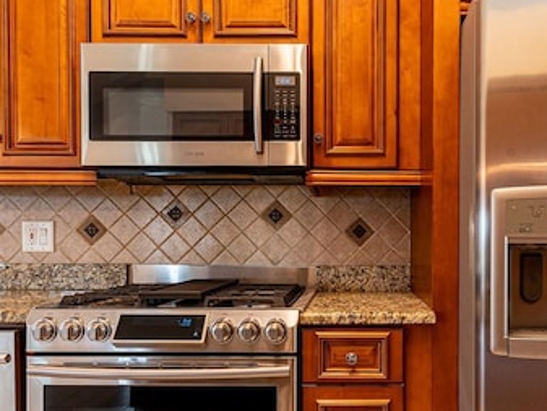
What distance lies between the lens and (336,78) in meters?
2.18

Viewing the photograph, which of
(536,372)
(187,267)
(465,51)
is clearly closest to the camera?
(536,372)

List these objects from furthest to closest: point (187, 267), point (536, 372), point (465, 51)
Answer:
point (187, 267) > point (465, 51) > point (536, 372)

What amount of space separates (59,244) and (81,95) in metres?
0.67

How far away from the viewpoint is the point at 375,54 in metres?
2.17

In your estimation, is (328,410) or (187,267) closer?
(328,410)

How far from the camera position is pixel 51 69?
2.29m

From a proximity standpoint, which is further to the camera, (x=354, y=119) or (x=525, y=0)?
(x=354, y=119)

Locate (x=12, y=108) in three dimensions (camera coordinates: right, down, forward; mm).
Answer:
(-850, -310, 2297)

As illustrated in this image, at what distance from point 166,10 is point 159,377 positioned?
1192 millimetres

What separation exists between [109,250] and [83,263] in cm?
11

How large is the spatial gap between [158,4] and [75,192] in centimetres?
79

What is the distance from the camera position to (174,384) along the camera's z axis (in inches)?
70.9

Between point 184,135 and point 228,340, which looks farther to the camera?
point 184,135

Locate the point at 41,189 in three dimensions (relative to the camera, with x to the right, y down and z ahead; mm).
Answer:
(-879, -53, 2627)

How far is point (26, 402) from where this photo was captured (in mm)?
1859

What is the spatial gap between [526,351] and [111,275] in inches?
63.6

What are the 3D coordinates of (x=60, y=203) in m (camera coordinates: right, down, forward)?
(-0.80, 0.00, 2.61)

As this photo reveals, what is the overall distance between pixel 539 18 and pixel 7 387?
66.9 inches

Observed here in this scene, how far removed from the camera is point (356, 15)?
7.19ft

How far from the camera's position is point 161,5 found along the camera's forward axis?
2264mm

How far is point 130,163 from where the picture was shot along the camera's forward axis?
85.4 inches

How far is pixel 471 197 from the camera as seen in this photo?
1650mm
